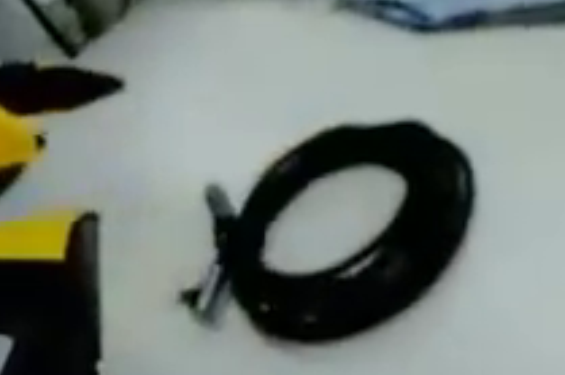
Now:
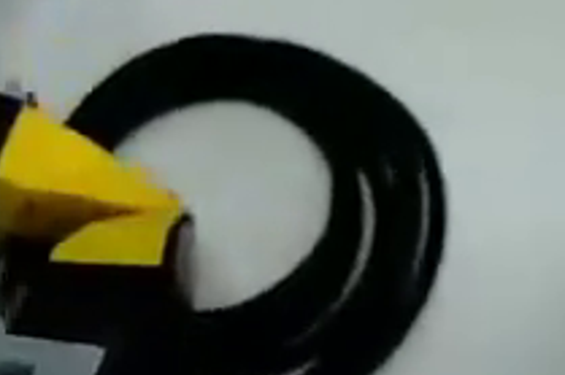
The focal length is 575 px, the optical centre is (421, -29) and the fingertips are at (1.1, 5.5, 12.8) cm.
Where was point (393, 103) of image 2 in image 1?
[435, 136]
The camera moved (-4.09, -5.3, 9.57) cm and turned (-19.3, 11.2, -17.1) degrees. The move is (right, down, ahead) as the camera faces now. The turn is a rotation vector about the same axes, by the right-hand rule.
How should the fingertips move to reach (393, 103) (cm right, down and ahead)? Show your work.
Match in image 1: (435, 136)
Lens distortion: small
With the camera's turn undone = (435, 136) rotated by (19.3, -11.2, 17.1) degrees = (304, -78)
Shift in y = -78 − 103 = -181 px
Pixels from centre = -78 − (-29) = -49 px
Depth = (focal length × move down − pixels from centre × move ahead) ÷ shift = (575 × (-5.3) − (-49) × 9.57) ÷ (-181) = (-3047.5 − (-468.93)) ÷ (-181) = -2578.57 ÷ (-181) = 14.2 cm
Right of the camera = (x − centre x) × depth ÷ focal length = (393 − 421) × 14.2 ÷ 575 = -0.7 cm
Down from the camera = (y − centre y) × depth ÷ focal length = (103 − (-29)) × 14.2 ÷ 575 = 3.3 cm
From the fingertips = (right, down, depth) − fingertips = (-0.7, 3.3, 14.2) − (1.1, 5.5, 12.8) = (-1.8, -2.2, 1.4) cm
Between the fingers? no
